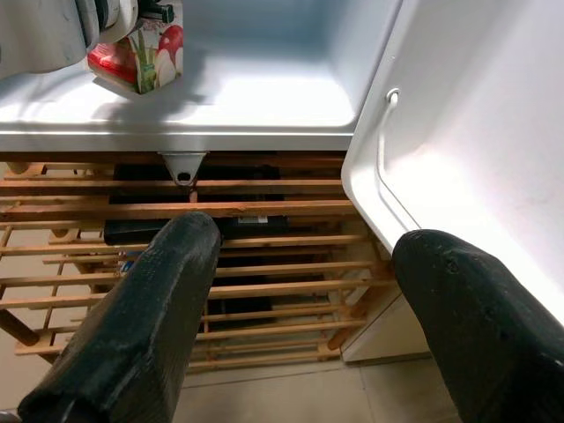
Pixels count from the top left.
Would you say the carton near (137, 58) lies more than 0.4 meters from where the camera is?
No
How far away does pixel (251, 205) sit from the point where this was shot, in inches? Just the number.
13
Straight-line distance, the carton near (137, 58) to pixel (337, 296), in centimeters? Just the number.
57
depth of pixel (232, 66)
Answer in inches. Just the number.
15
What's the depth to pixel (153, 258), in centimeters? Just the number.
7
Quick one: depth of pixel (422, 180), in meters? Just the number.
0.24
